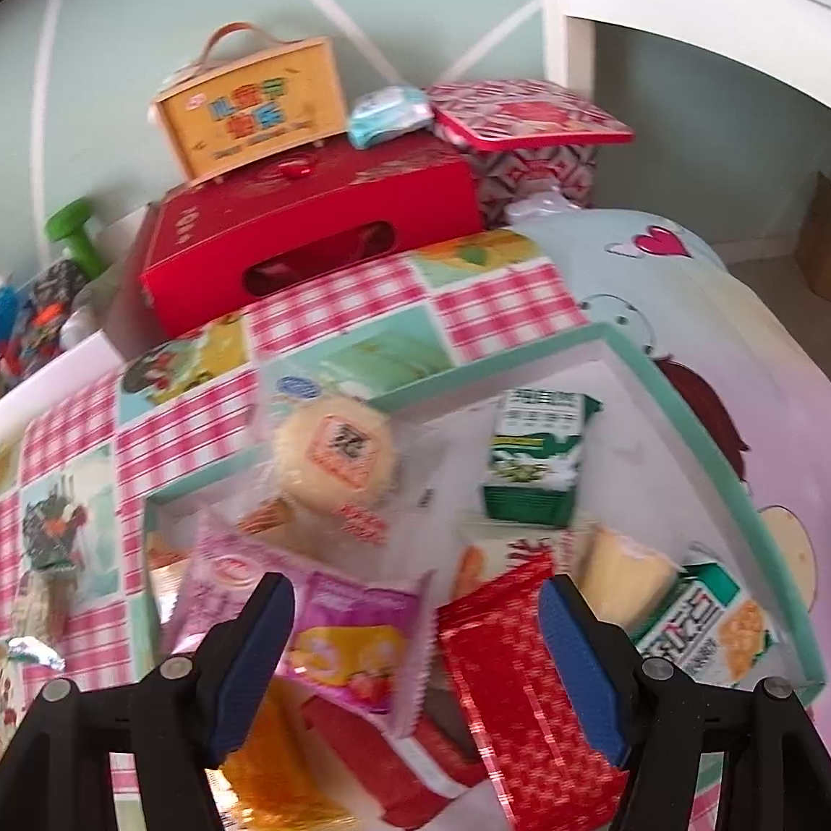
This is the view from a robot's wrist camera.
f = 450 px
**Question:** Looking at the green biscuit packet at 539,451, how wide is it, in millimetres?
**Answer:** My estimate is 43 mm.

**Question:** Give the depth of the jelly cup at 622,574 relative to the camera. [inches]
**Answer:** Roughly 6.3 in.

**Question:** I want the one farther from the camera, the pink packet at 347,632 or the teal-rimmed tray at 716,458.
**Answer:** The teal-rimmed tray, it's more distant.

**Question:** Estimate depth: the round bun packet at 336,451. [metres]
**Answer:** It's about 0.191 m away.

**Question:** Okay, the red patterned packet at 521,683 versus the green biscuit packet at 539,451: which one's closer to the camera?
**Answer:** The red patterned packet is closest.

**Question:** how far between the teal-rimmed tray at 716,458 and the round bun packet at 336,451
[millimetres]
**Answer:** I'd say 186 mm.

